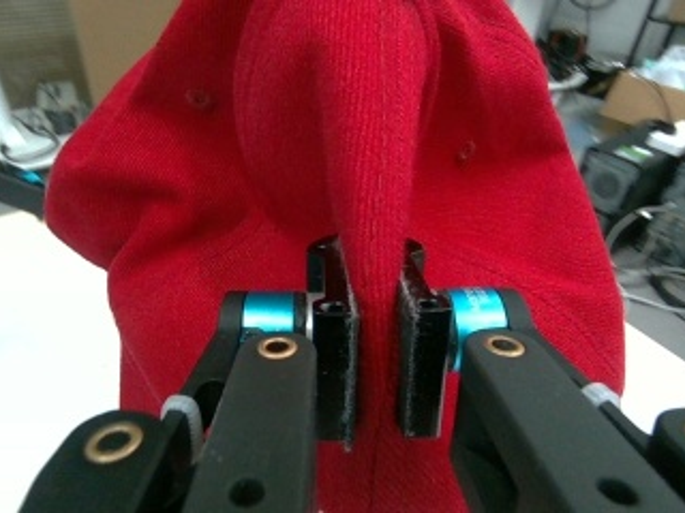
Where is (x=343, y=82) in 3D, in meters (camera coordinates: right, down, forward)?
(0.000, -0.036, 0.097)

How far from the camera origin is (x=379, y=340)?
9.5cm

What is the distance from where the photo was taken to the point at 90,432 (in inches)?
2.10

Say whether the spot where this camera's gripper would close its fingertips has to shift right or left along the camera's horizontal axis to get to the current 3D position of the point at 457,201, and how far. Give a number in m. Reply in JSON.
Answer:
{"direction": "right", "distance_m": 0.038}

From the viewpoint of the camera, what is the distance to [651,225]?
1.532 m

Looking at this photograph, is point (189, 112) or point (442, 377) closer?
point (442, 377)

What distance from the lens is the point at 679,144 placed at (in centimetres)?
141.3

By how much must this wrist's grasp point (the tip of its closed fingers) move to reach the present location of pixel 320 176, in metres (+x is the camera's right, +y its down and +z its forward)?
(-0.008, -0.031, 0.020)

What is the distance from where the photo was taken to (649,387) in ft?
1.282

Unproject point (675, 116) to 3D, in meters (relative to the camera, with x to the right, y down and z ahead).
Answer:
(1.468, -0.621, 2.143)

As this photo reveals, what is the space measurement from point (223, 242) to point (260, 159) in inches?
1.33

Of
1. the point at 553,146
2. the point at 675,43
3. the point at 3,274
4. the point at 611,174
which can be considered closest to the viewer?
the point at 553,146

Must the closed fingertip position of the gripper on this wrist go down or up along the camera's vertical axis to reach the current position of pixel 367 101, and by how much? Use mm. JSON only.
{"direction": "up", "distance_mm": 41}

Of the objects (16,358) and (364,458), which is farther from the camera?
(16,358)

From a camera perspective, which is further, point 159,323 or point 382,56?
point 159,323

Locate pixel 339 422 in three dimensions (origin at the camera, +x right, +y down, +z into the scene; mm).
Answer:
(-1, 32, 90)

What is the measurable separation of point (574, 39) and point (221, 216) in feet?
10.745

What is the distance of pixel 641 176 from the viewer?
138.2 cm

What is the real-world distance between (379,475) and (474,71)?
4.49 inches

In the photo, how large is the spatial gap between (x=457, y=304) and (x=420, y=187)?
0.082 meters

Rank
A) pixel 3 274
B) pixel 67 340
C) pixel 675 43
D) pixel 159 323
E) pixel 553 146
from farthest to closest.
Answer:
pixel 675 43 > pixel 3 274 > pixel 67 340 > pixel 553 146 > pixel 159 323

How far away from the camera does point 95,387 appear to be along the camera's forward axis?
0.335 m

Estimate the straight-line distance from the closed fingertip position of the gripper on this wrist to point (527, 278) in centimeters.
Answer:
6.7

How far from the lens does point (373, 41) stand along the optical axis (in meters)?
0.099

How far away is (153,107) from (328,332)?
0.100m

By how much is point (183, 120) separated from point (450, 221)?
96 mm

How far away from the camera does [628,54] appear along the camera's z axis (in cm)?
279.9
